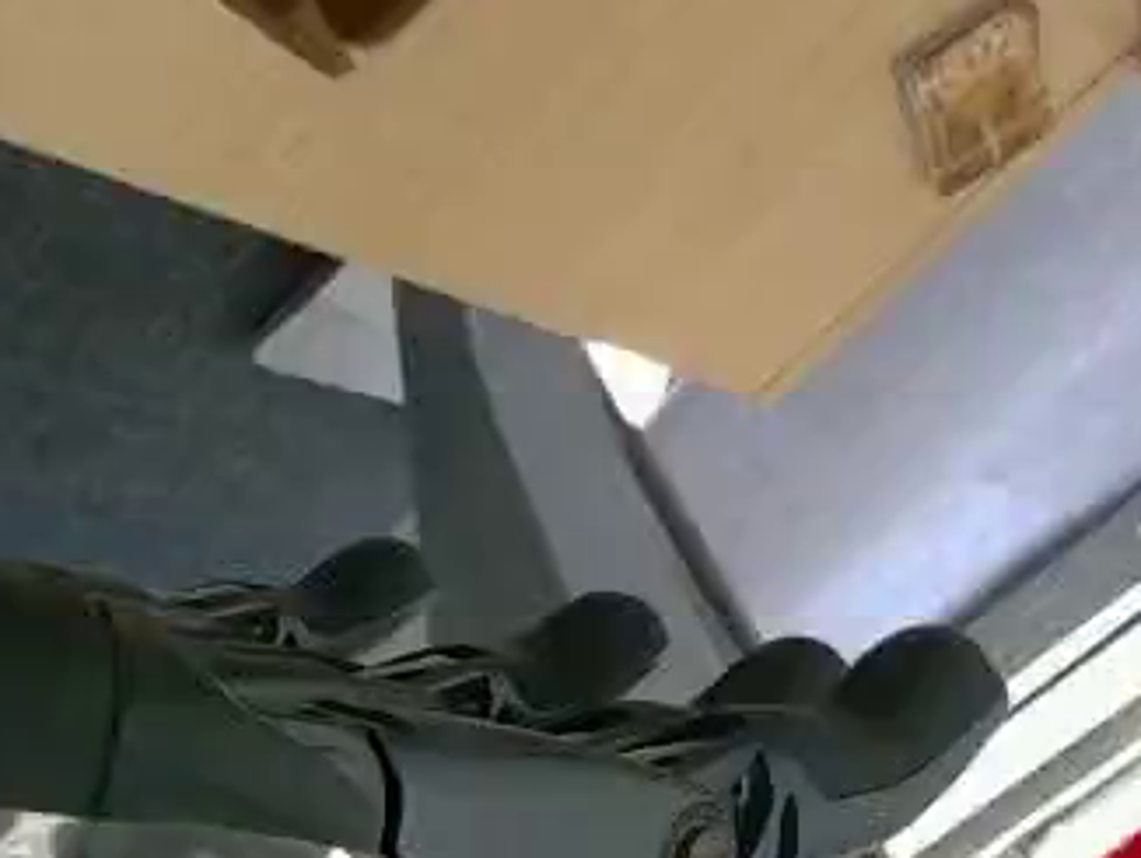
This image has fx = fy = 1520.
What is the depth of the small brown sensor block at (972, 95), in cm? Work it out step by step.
Physical span ~ 5.7 cm
Edges: (912, 133), (1042, 51)
Span in the image = sqrt((1042 - 912)**2 + (133 - 51)**2) = 154 px
Depth = focal length * physical span / span in the image = 1520 * 5.7 / 154 = 56.3 cm
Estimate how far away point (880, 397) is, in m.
2.489
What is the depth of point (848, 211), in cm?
58.3
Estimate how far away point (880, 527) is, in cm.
291.6
